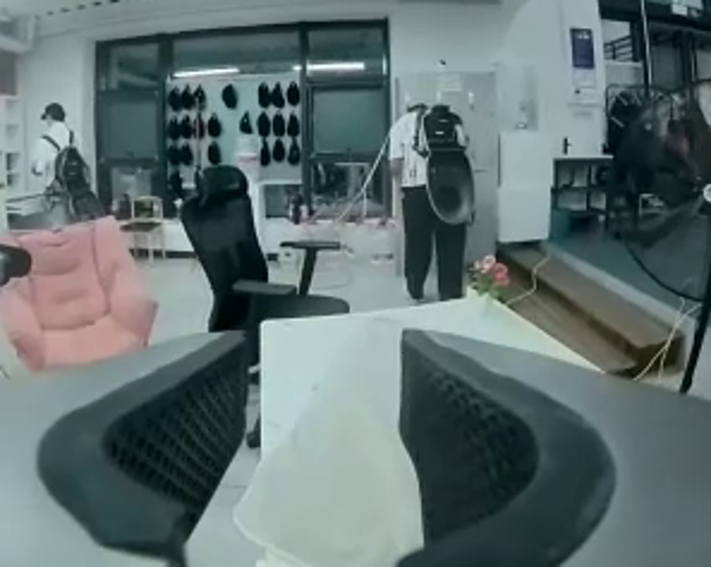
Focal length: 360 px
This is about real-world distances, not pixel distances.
From the spot at pixel <96, 144> to the spot at pixel <274, 34> it is 8.3 feet.
Along the camera's viewing axis, the spot at pixel <96, 144> is 11.3 feet out.
Of the spot at pixel <470, 44> and the spot at pixel <190, 130>, the more distant from the viewpoint is the spot at pixel <190, 130>.
The scene depth at the spot at pixel <46, 307> is 4.6 feet.
The Euclidean distance from the spot at pixel <305, 422> to the spot at pixel <46, 307> measures 5.0 feet.
The camera is separated from the spot at pixel <305, 422> by 2.2 feet.
Seen from the camera, the spot at pixel <82, 233> lies at a depth of 5.2 feet.
From the viewpoint of this photo, the spot at pixel <274, 34> is 10.3 feet away.
